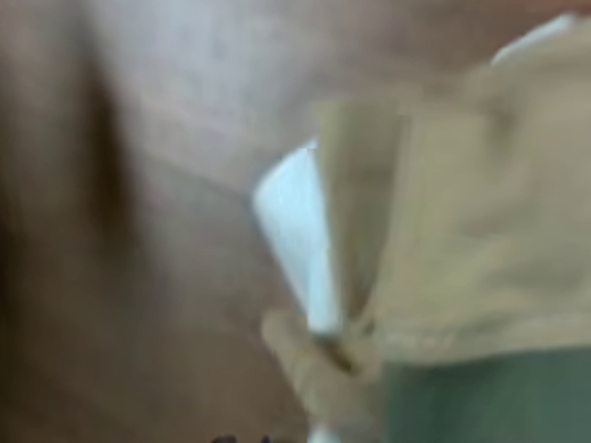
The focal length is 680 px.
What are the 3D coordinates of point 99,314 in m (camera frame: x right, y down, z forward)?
(-0.050, 0.024, 0.172)

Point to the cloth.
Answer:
(587, 266)

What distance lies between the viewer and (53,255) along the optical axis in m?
0.178

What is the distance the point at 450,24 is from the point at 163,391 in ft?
0.355

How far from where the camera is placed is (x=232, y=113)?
6.40 inches

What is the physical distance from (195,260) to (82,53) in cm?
6.4

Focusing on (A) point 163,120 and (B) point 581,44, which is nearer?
(B) point 581,44

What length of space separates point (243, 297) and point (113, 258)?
0.122ft

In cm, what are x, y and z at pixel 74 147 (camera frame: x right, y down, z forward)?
(-5.9, -2.0, 17.7)

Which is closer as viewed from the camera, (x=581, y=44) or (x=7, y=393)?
(x=581, y=44)

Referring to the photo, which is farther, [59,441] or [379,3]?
[59,441]

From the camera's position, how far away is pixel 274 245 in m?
0.157

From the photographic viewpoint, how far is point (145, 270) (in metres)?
0.168

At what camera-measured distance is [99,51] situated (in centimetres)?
17.6

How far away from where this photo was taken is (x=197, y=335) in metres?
0.163

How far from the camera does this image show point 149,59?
6.72 inches

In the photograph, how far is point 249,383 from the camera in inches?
6.22

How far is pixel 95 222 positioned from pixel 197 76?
46 mm
